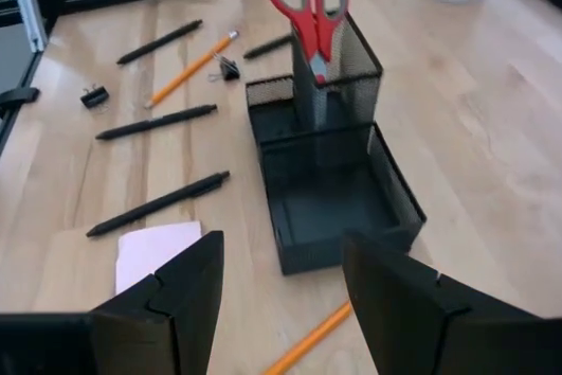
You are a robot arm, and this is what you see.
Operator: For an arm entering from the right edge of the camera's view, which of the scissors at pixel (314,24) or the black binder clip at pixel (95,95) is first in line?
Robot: the scissors
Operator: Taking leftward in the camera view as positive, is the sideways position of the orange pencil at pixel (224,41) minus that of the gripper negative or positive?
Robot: positive
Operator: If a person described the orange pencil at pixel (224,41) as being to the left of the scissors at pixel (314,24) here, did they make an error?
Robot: no
